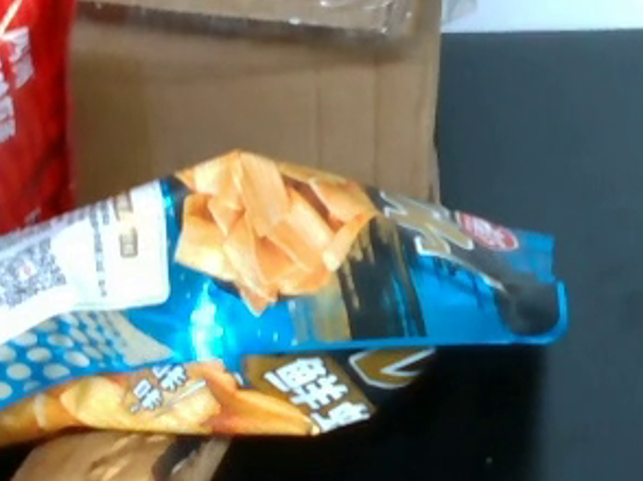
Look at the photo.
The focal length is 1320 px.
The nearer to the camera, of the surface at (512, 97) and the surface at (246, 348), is the surface at (246, 348).
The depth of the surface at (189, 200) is 15.1 inches.
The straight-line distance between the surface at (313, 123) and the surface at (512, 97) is 5.9 inches.
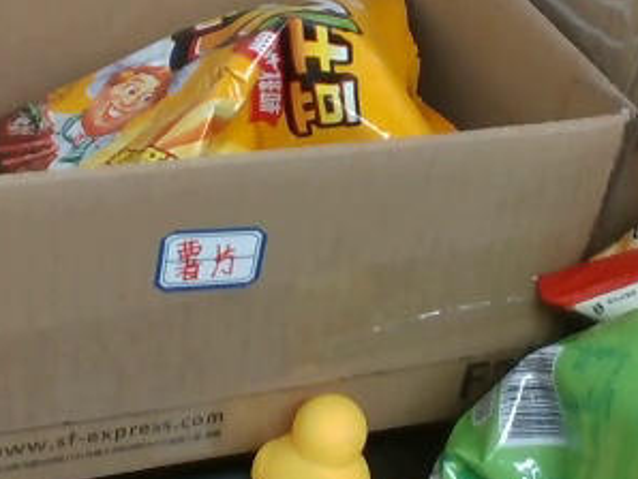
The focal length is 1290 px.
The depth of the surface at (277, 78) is 21.5 inches.
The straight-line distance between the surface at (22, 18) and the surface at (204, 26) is 3.5 inches.
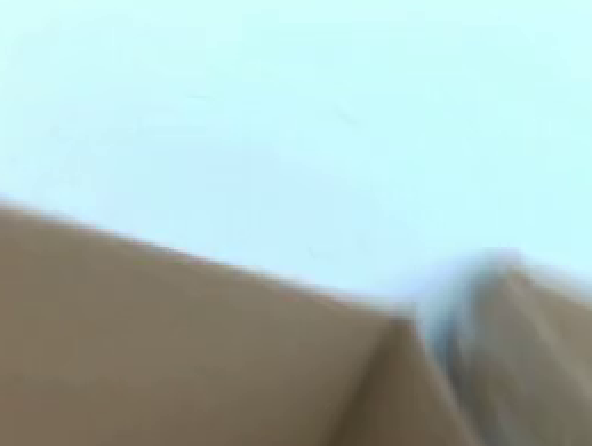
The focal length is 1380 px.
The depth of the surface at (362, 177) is 25.6 inches.
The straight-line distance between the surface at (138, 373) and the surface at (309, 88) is 6.2 inches.
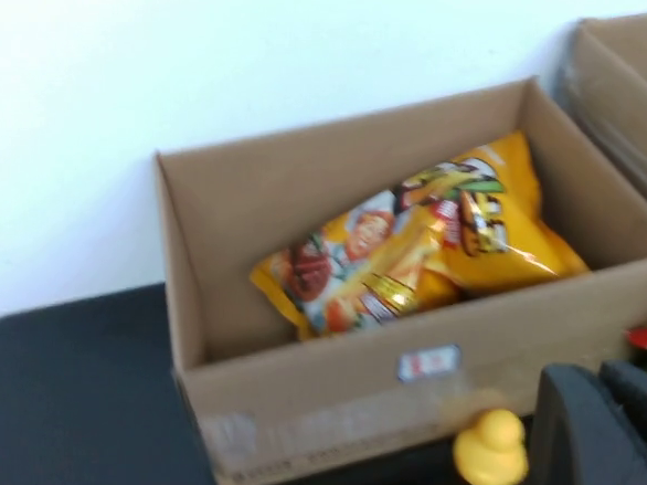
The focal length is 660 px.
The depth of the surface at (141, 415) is 20.5 inches.
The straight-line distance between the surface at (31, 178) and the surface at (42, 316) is 5.8 inches.
